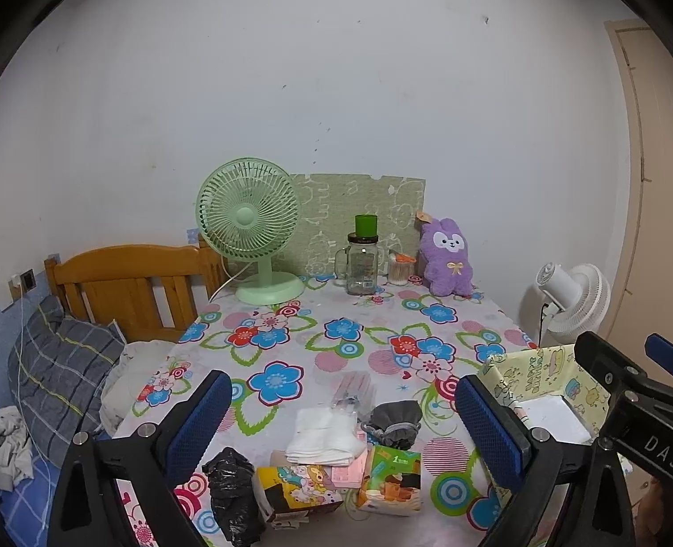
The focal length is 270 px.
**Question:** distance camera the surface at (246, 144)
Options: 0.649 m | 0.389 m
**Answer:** 0.649 m

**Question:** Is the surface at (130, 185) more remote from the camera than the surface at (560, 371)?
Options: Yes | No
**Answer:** Yes

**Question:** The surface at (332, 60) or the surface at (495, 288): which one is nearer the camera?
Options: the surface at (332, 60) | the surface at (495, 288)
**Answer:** the surface at (332, 60)

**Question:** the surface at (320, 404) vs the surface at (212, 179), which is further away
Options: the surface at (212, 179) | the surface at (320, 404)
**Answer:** the surface at (212, 179)

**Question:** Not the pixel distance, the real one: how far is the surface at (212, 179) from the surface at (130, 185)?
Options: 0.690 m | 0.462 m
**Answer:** 0.462 m

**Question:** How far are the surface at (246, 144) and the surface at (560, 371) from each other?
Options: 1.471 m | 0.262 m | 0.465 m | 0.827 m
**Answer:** 0.827 m

